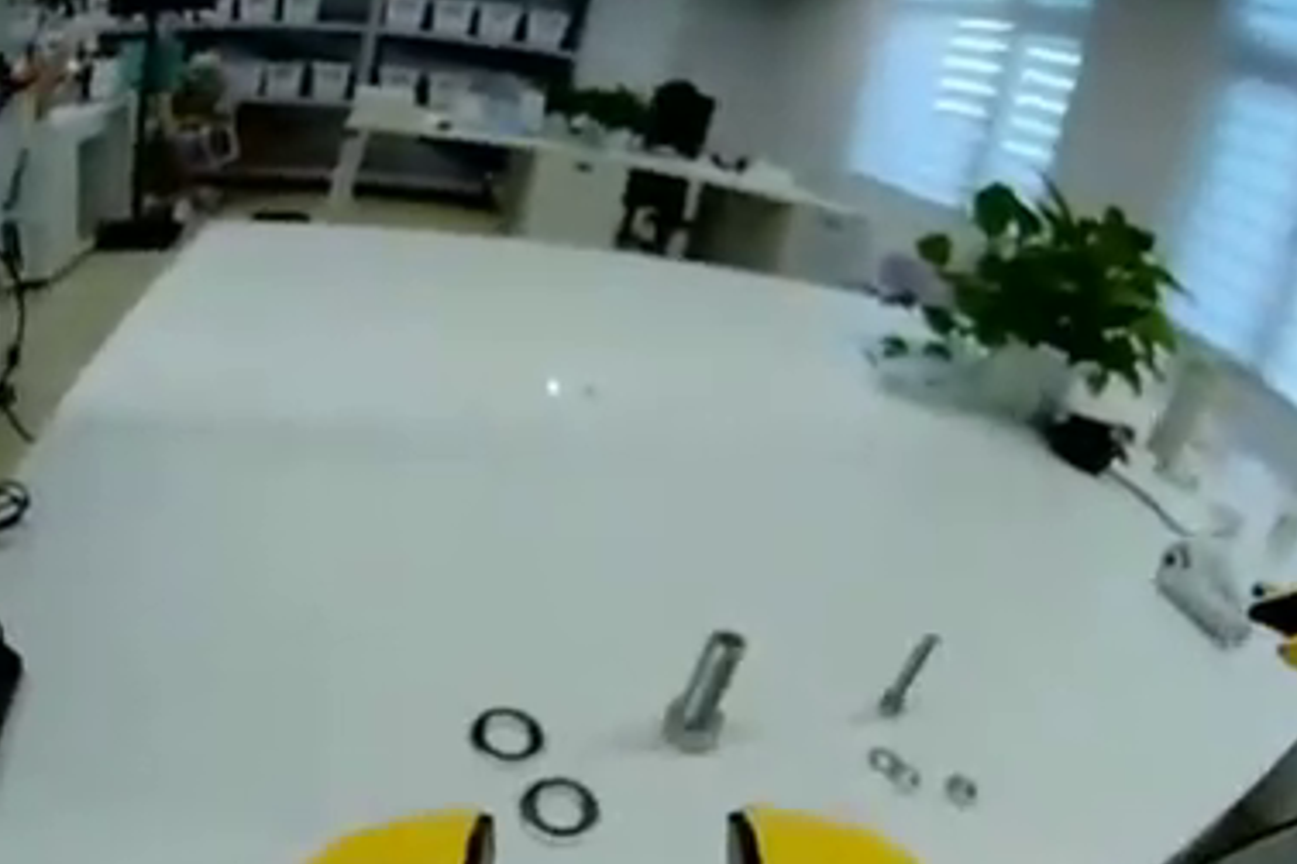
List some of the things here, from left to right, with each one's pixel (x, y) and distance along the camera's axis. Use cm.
1. white storage bin: [280, 80]; 417.1 cm
2. white storage bin: [500, 22]; 433.7 cm
3. white storage bin: [545, 25]; 440.8 cm
4. black office chair: [655, 222]; 397.4 cm
5. large metal bolt: [693, 724]; 35.1 cm
6. green potted plant: [1051, 294]; 82.8 cm

